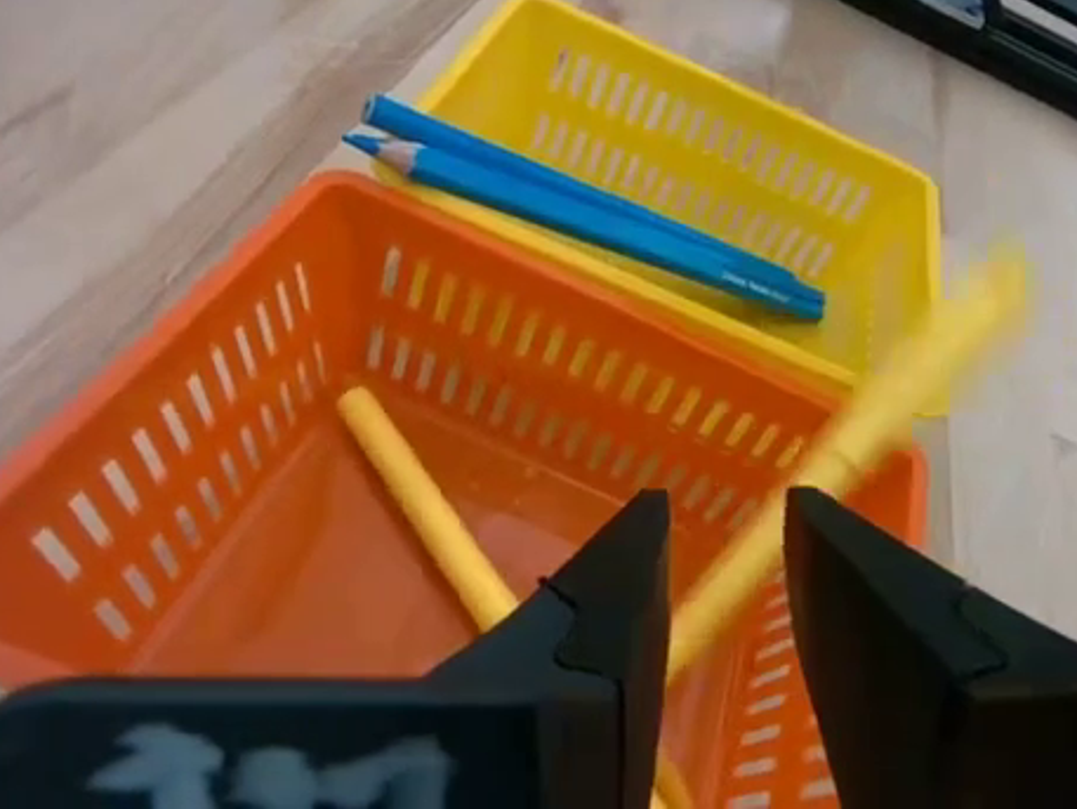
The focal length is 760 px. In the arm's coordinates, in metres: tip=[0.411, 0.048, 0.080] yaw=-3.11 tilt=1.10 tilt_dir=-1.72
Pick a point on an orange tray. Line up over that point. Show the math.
Orange tray: at (180, 432)
Going straight down, the gripper lands at: (573, 707)
Offset right in the picture ≈ -0.087 m
Offset up in the picture ≈ 0.028 m
Picture right, in the arm's axes = (cos(yaw), sin(yaw)) = (cos(-3.11), sin(-3.11)) = (-1.000, -0.032)
Picture up, in the arm's axes = (-sin(yaw), cos(yaw)) = (0.032, -1.000)
Move = offset right × picture right + offset up × picture up = -0.087 × (-1.000, -0.032) + 0.028 × (0.032, -1.000) = (0.088, -0.025) m
Target = tip + move = (0.411, 0.048) + (0.088, -0.025) = (0.499, 0.023) m
Distance to move = √(0.088² + (-0.025)²) = 0.091 m
Lined up before moving (within 0.02 m)? 0.091 ≥ 0.02, so no
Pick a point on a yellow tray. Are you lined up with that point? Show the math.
Yellow tray: at (672, 123)
Going straight down, the gripper lands at: (573, 707)
Offset right in the picture ≈ 0.011 m
Offset up in the picture ≈ 0.179 m
Picture right, in the arm's axes = (cos(yaw), sin(yaw)) = (cos(-3.11), sin(-3.11)) = (-1.000, -0.032)
Picture up, in the arm's axes = (-sin(yaw), cos(yaw)) = (0.032, -1.000)
Move = offset right × picture right + offset up × picture up = 0.011 × (-1.000, -0.032) + 0.179 × (0.032, -1.000) = (-0.005, -0.179) m
Target = tip + move = (0.411, 0.048) + (-0.005, -0.179) = (0.406, -0.131) m
Distance to move = √((-0.005)² + (-0.179)²) = 0.179 m
Lined up (within 0.02 m)? 0.179 ≥ 0.02, so no
